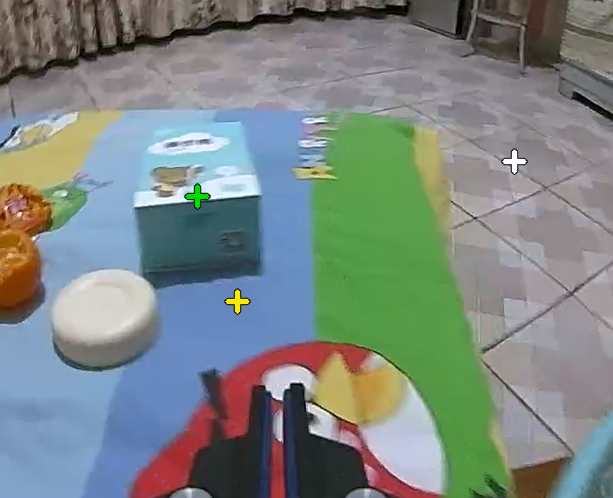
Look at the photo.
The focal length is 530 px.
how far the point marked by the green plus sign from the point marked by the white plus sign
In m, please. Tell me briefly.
Somewhere around 1.36 meters.
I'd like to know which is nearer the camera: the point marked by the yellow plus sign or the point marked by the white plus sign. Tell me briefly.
The point marked by the yellow plus sign is in front.
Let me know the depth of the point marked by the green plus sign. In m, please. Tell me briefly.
About 0.28 meters from the camera.
